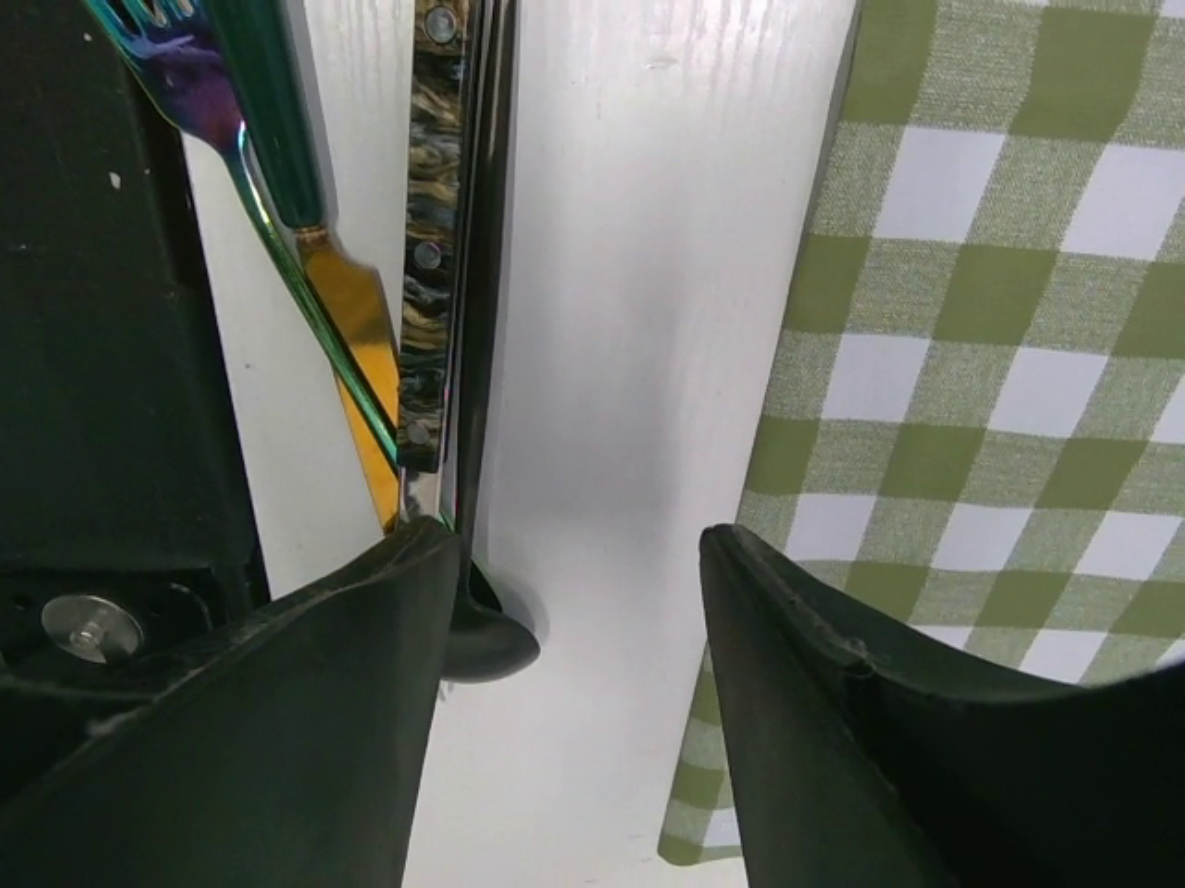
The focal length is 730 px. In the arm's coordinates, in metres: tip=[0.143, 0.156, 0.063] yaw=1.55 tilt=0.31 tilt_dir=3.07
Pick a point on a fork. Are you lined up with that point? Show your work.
Fork: at (162, 37)
Spot straight below the gripper: (575, 403)
Gap right in the picture ≈ -0.083 m
Gap up in the picture ≈ 0.085 m
Picture right, in the arm's axes = (cos(yaw), sin(yaw)) = (cos(1.55), sin(1.55)) = (0.021, 1.000)
Picture up, in the arm's axes = (-sin(yaw), cos(yaw)) = (-1.000, 0.021)
Move = gap right × picture right + gap up × picture up = -0.083 × (0.021, 1.000) + 0.085 × (-1.000, 0.021) = (-0.087, -0.081) m
Goal = tip + move = (0.143, 0.156) + (-0.087, -0.081) = (0.056, 0.075) m
Length of the move = √((-0.087)² + (-0.081)²) = 0.119 m
Lined up (within 0.02 m)? 0.119 ≥ 0.02, so no
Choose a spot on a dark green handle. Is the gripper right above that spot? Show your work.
Dark green handle: at (249, 41)
Spot straight below the gripper: (575, 403)
Gap right in the picture ≈ -0.063 m
Gap up in the picture ≈ 0.085 m
Picture right, in the arm's axes = (cos(yaw), sin(yaw)) = (cos(1.55), sin(1.55)) = (0.021, 1.000)
Picture up, in the arm's axes = (-sin(yaw), cos(yaw)) = (-1.000, 0.021)
Move = gap right × picture right + gap up × picture up = -0.063 × (0.021, 1.000) + 0.085 × (-1.000, 0.021) = (-0.086, -0.061) m
Goal = tip + move = (0.143, 0.156) + (-0.086, -0.061) = (0.057, 0.095) m
Length of the move = √((-0.086)² + (-0.061)²) = 0.105 m
Lined up (within 0.02 m)? 0.105 ≥ 0.02, so no
